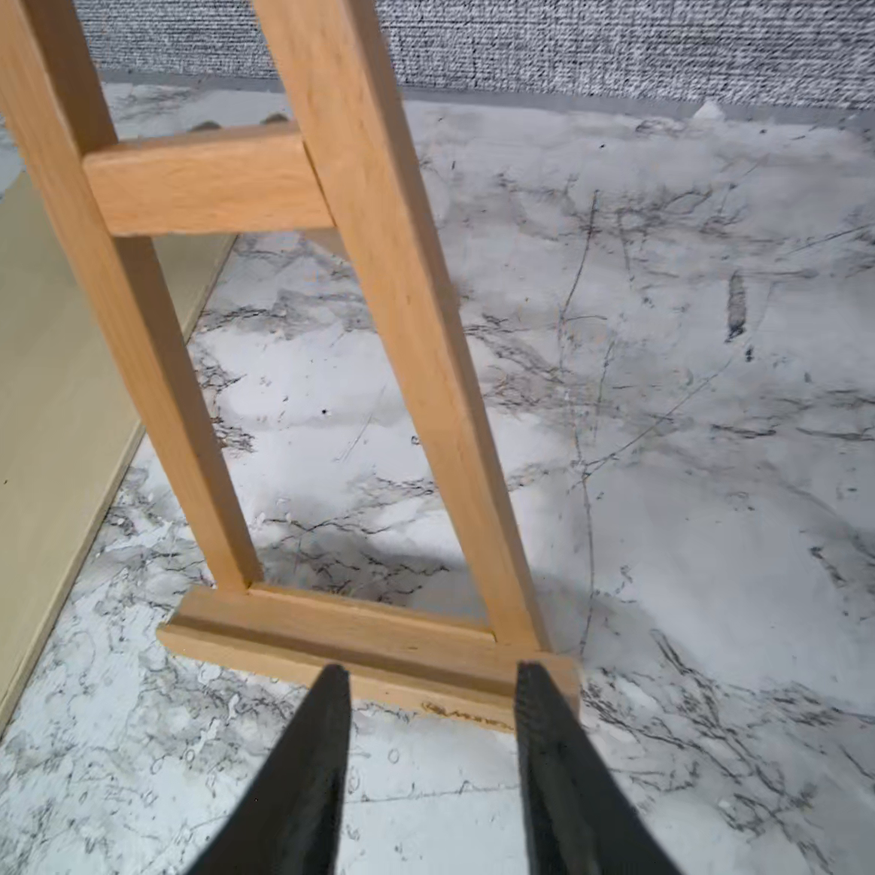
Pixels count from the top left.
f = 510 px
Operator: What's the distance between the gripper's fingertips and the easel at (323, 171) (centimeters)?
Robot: 10.2
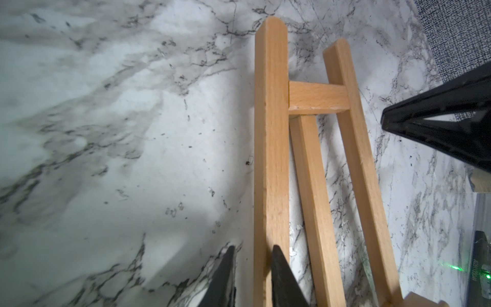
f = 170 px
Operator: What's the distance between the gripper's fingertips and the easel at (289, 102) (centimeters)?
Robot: 8.6
